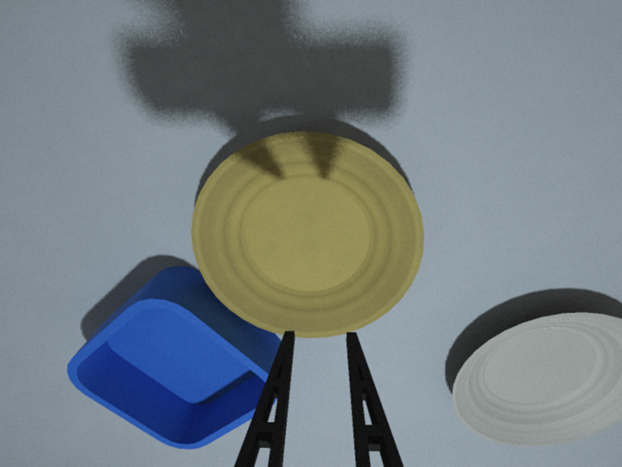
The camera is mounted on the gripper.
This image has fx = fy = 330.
1. How far must I push the gripper forward so the fingertips line up with the plate at (307,234)?
[1] 119 millimeters
[2] 63 millimeters
1
2. What's the vertical misalignment between the gripper heading and the tray at (176,361), seen in the wrist cam?
[1] up: 156 millimeters
[2] down: 156 millimeters
2
3. Per the end effector's camera, does it need to go up or down to point at the plate at (544,381)?
[1] down
[2] up
1
4. Depth of the tray at (176,361) from the viewer?
[1] 328 millimeters
[2] 681 millimeters
[3] 1414 millimeters
[4] 158 millimeters
1
